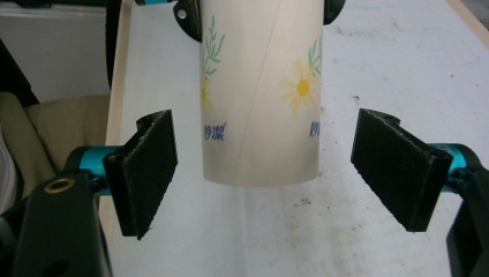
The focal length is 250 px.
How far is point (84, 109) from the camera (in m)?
0.346
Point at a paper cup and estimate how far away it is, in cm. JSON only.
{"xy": [262, 46], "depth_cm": 8.9}
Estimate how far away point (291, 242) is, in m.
0.206
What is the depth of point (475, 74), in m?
0.340
